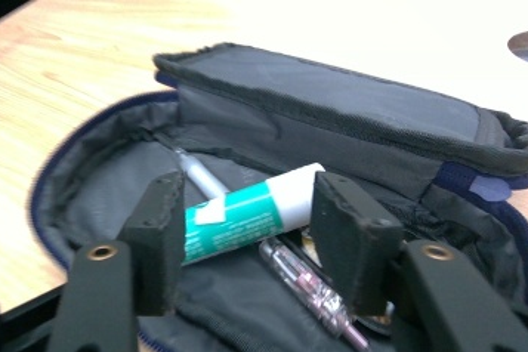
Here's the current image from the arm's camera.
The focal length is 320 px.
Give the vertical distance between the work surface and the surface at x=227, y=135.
Around 1.7 centimeters

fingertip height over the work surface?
Around 6.8 centimeters

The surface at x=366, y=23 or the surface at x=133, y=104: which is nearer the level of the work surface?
The surface at x=366, y=23

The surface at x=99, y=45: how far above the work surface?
Around 0.0 centimeters

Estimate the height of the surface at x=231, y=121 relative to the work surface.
Around 2.8 centimeters

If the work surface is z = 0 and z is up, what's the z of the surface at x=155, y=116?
Around 2.4 centimeters

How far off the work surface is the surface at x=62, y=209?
Around 2.3 centimeters

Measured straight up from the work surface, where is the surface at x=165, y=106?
Around 2.8 centimeters

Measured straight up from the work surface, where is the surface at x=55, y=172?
Around 3.9 centimeters

